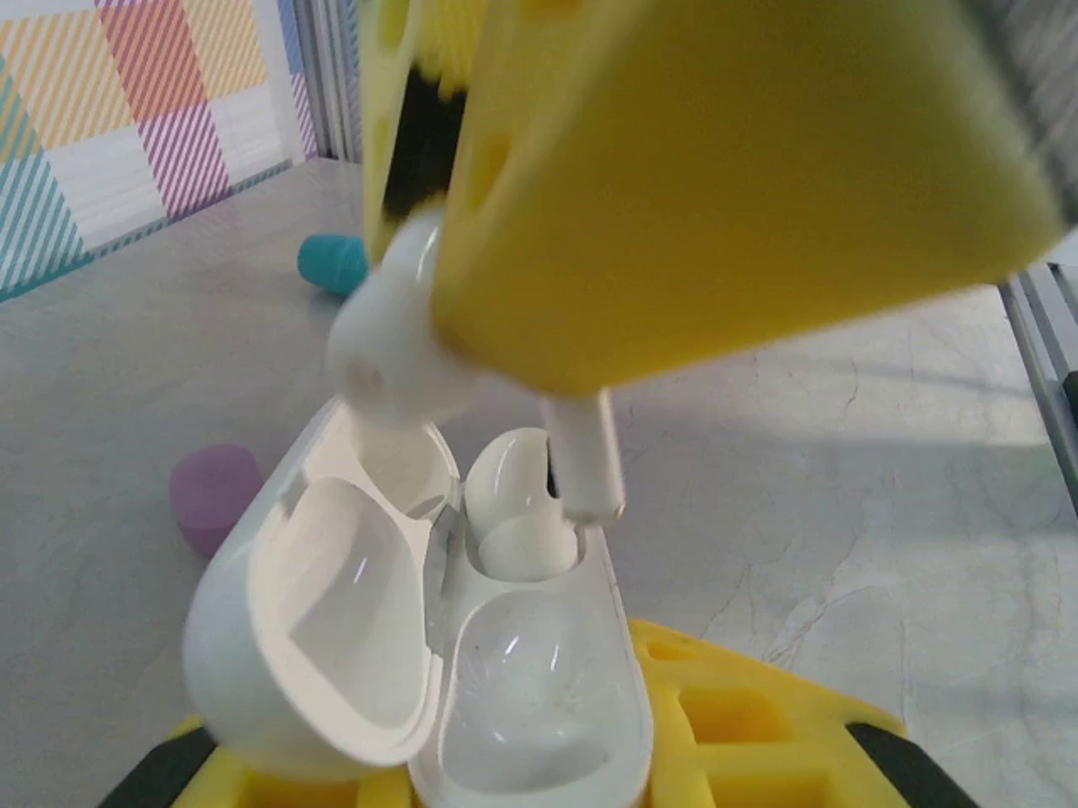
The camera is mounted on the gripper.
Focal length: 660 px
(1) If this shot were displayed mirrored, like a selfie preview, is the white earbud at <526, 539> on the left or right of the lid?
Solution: Left
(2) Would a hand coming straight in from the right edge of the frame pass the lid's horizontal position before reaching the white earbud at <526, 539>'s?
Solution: No
